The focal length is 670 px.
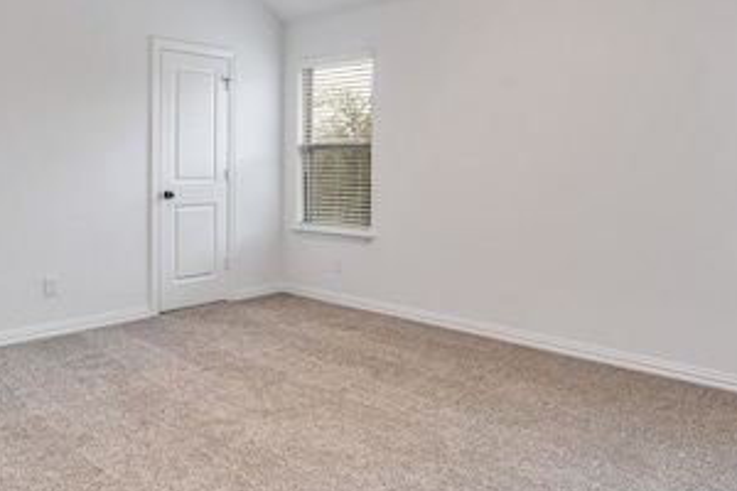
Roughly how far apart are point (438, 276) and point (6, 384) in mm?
2789

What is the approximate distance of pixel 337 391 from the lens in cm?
362

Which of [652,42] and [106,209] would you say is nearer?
[652,42]

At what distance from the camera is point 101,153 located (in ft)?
15.6

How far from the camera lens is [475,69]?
15.0 ft

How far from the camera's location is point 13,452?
9.54 ft

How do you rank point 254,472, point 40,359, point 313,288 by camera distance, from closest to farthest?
point 254,472, point 40,359, point 313,288

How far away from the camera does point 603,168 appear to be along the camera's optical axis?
3.99m

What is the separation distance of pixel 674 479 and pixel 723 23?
2317mm

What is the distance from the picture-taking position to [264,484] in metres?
2.64

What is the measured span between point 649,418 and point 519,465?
34.3 inches

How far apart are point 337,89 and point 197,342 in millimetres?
2384

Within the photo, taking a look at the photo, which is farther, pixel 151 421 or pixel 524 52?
pixel 524 52

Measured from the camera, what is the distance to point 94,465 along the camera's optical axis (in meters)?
2.80

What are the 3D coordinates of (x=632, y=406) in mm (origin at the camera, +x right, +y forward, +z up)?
(1315, 3424, -778)

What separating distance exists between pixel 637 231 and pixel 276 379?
2.23 meters

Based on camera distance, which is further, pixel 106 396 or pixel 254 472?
pixel 106 396

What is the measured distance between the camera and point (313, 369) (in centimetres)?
398

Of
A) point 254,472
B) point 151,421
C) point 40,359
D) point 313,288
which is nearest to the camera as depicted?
point 254,472

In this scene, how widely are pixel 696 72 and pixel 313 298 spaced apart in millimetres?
3501

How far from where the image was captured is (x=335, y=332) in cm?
476

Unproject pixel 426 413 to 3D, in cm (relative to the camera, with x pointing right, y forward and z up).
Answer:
(28, 333, -79)

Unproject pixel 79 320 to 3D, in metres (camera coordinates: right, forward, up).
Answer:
(-1.99, 4.76, -0.49)
